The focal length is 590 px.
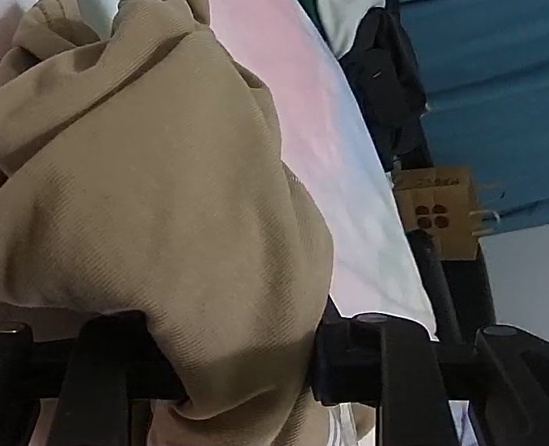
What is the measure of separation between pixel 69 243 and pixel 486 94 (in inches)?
77.29

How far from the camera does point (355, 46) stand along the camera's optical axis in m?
1.308

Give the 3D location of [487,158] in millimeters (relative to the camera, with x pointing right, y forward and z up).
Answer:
(789, 2070, 223)

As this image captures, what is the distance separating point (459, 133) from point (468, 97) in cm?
16.5

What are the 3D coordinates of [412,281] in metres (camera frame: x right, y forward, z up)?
(0.224, 0.941, -0.099)

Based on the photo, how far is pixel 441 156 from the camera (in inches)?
82.49

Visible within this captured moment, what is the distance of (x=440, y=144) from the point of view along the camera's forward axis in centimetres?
205.7

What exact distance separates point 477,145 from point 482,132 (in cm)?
5.8

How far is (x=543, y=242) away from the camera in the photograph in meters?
2.182

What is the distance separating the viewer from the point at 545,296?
2011 mm

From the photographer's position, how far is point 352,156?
2.277 feet

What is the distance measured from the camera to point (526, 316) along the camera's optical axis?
1.996 meters

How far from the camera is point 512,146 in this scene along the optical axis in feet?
6.641

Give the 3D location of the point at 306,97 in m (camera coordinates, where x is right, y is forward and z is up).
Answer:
(0.032, 0.576, 0.125)

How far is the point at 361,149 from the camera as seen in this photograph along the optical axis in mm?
733

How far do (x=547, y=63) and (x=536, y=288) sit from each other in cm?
83.2

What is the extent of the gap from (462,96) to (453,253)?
0.547m
